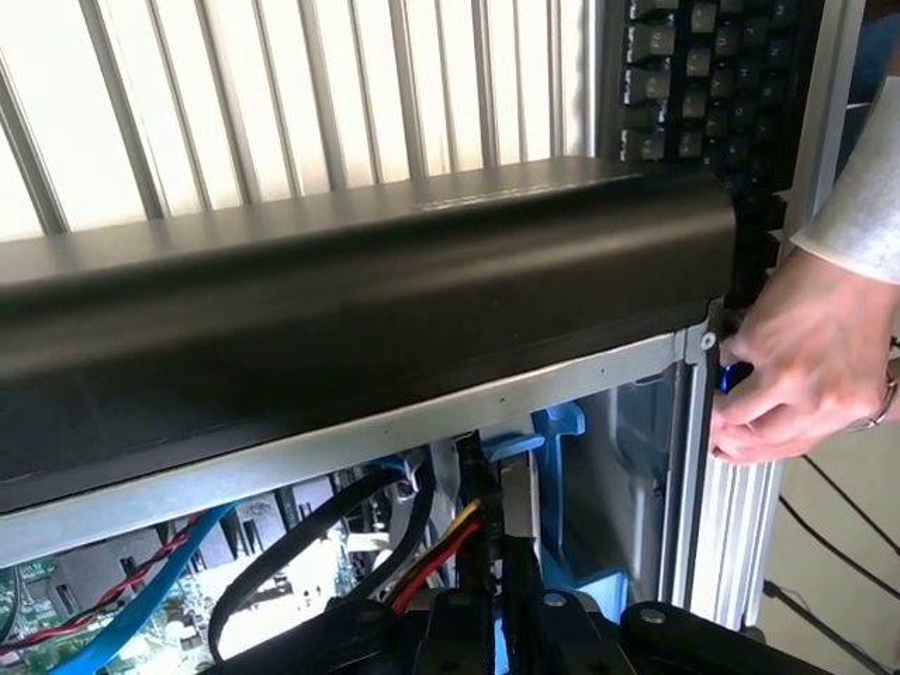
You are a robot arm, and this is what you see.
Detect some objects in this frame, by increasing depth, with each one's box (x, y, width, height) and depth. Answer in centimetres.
black metal cover: [0, 158, 734, 354]; 9.8 cm
blue plastic bracket: [482, 433, 64, 30]; 14.7 cm
blue flat cable: [49, 503, 184, 172]; 14.9 cm
black cable: [208, 468, 197, 196]; 16.7 cm
blue plastic bracket: [532, 402, 54, 159]; 18.7 cm
black keyboard: [599, 0, 225, 307]; 28.5 cm

